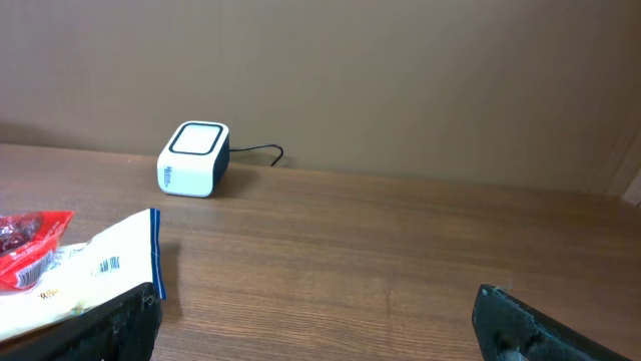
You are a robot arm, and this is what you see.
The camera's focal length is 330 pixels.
In an upside-down mirrored copy of this picture, flipped only top to bottom, which half holds the printed barcode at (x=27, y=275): right or left? Answer: left
Which side edge, left or right, would the printed barcode leave the frame through if it took the longest horizontal path out? Answer: right
